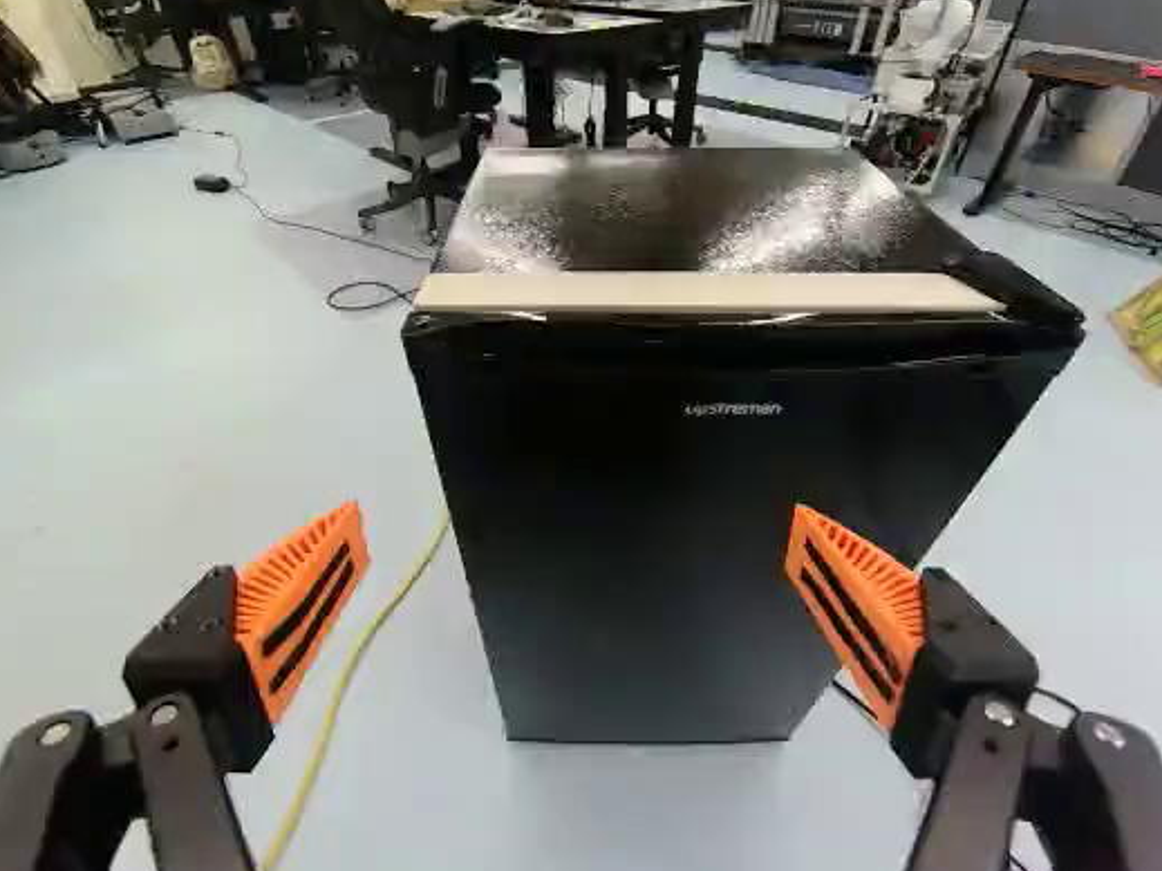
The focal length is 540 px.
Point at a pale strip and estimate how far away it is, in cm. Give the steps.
Position in the image: (713, 292)
Edges: (419, 292), (979, 292)
Apparent span = 979 − 419 = 560 px
Real span ≈ 42.3 cm
Depth = focal length × real span ÷ apparent span = 540 × 42.3 ÷ 560 = 40.8 cm
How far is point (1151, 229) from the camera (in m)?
2.45
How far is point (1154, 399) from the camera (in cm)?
158.2
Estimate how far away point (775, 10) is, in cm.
468.5
